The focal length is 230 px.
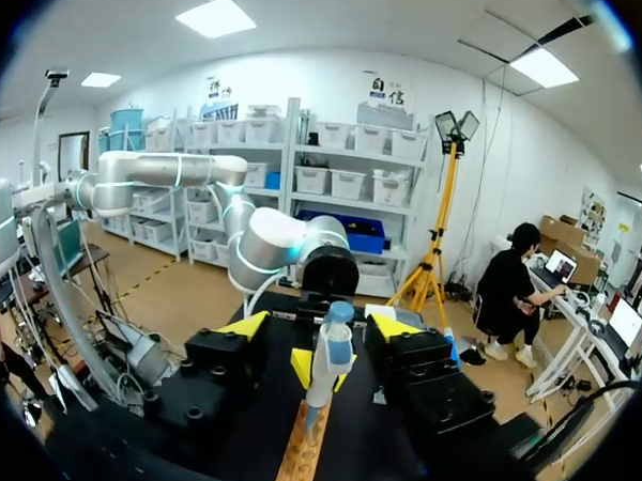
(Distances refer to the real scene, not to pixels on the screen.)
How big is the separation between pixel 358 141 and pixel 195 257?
2146 mm

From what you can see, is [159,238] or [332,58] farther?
[159,238]

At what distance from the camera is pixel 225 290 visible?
2.06 meters

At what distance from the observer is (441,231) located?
1.84 meters

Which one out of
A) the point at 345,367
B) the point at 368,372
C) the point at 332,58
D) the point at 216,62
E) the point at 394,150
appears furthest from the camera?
the point at 216,62

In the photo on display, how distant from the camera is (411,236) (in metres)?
1.99

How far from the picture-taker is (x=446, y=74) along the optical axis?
1.71m

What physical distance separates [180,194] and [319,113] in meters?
1.93

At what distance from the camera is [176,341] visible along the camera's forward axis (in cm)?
132.9

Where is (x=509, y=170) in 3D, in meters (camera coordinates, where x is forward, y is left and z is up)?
(1.909, -2.277, 0.819)

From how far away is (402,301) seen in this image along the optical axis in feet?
6.94

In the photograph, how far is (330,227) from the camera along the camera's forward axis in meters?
0.44

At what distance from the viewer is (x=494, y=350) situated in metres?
1.33

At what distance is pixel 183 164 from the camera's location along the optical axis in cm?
53.6

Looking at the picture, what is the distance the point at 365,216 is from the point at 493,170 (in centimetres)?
168.2

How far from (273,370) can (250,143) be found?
1.90 m

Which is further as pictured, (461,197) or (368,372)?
(461,197)

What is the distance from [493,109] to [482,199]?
112.9 cm

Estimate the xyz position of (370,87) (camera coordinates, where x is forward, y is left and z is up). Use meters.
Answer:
(1.939, -0.527, 1.610)

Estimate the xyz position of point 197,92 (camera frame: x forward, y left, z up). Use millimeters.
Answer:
(2207, 1660, 1970)

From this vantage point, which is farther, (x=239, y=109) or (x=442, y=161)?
(x=239, y=109)

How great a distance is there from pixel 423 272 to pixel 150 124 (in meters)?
3.57

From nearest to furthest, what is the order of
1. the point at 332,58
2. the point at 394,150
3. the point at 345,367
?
the point at 345,367 < the point at 394,150 < the point at 332,58
